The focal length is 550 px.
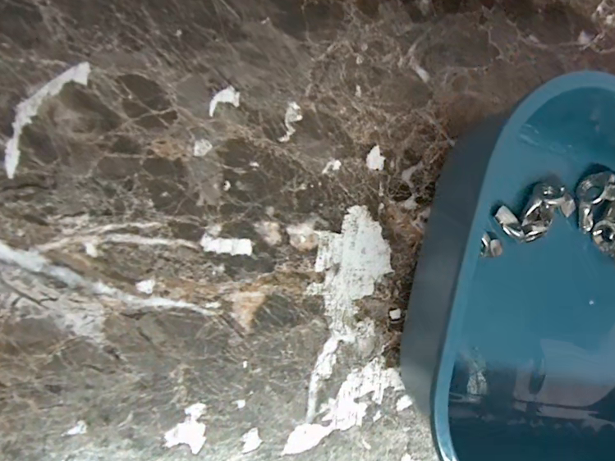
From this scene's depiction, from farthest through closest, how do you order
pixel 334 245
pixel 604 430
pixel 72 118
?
pixel 604 430, pixel 334 245, pixel 72 118

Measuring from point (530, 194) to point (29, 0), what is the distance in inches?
7.82

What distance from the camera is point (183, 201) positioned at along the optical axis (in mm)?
226

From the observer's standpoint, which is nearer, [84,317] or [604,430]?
[84,317]

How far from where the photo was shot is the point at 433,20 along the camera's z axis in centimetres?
24.0

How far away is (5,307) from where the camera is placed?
0.714 feet

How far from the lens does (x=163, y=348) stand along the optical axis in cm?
22.9

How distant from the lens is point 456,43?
0.24 meters

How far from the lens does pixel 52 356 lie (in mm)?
222

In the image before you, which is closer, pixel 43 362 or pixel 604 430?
pixel 43 362

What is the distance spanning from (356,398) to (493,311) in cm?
7.5

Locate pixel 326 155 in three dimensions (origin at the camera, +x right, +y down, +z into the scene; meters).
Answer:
(0.010, -0.028, 0.235)

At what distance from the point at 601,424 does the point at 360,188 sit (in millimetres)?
189

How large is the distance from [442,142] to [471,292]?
2.64 inches

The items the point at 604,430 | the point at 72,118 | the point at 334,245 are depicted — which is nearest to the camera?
the point at 72,118

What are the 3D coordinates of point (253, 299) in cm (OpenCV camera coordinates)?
(-1.9, 2.6, 23.4)

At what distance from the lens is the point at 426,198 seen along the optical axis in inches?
9.68

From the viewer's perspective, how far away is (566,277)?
264mm

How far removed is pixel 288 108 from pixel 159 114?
0.04 meters

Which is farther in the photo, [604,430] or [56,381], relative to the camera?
[604,430]

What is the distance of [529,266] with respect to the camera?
25.8 cm

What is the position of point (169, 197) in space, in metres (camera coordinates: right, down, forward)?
(-0.046, -0.010, 0.225)

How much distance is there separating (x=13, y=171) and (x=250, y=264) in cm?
7.7
